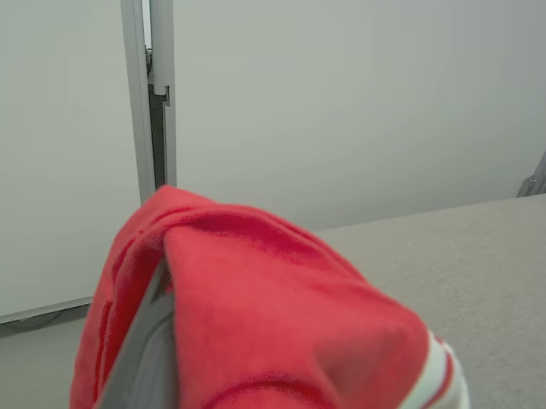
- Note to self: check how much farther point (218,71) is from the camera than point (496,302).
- ~22.2 centimetres
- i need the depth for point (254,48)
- ~64.8 centimetres
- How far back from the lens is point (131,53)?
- ~56.1 centimetres
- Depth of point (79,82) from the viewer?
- ~53.9 centimetres
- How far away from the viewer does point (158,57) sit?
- ~58.3 centimetres
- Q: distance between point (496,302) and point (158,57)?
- ~55.5 centimetres
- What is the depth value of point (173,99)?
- ~62.6 centimetres
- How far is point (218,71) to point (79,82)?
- ~22.9 centimetres
